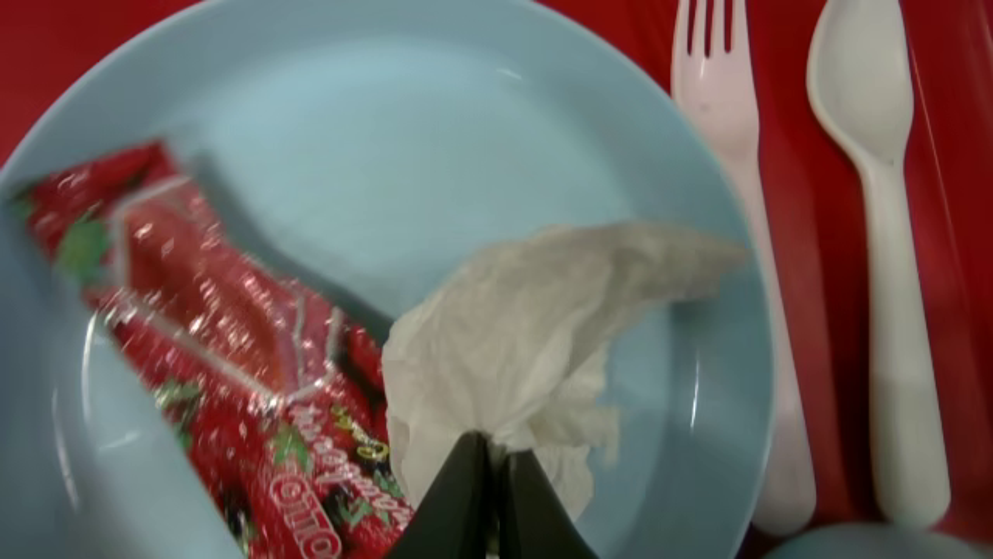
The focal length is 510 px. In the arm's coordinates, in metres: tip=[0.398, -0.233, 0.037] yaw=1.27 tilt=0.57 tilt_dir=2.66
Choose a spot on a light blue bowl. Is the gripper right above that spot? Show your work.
Light blue bowl: at (408, 129)
Where the gripper would land: (478, 424)
Gap right in the picture ≈ -0.020 m
Gap up in the picture ≈ 0.079 m
Picture right, in the arm's axes = (cos(yaw), sin(yaw)) = (cos(1.27), sin(1.27)) = (0.296, 0.955)
Picture up, in the arm's axes = (-sin(yaw), cos(yaw)) = (-0.955, 0.296)
Move = gap right × picture right + gap up × picture up = -0.020 × (0.296, 0.955) + 0.079 × (-0.955, 0.296) = (-0.081, 0.004) m
Target = tip + move = (0.398, -0.233) + (-0.081, 0.004) = (0.317, -0.229) m
Length of the move = √((-0.081)² + 0.004²) = 0.081 m
Lined up (within 0.02 m)? 0.081 ≥ 0.02, so no
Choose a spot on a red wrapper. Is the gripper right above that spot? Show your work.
Red wrapper: at (253, 357)
Where the gripper would land: (478, 424)
Gap right in the picture ≈ -0.052 m
Gap up in the picture ≈ 0.018 m
Picture right, in the arm's axes = (cos(yaw), sin(yaw)) = (cos(1.27), sin(1.27)) = (0.296, 0.955)
Picture up, in the arm's axes = (-sin(yaw), cos(yaw)) = (-0.955, 0.296)
Move = gap right × picture right + gap up × picture up = -0.052 × (0.296, 0.955) + 0.018 × (-0.955, 0.296) = (-0.033, -0.044) m
Target = tip + move = (0.398, -0.233) + (-0.033, -0.044) = (0.365, -0.277) m
Length of the move = √((-0.033)² + (-0.044)²) = 0.055 m
Lined up (within 0.02 m)? 0.055 ≥ 0.02, so no
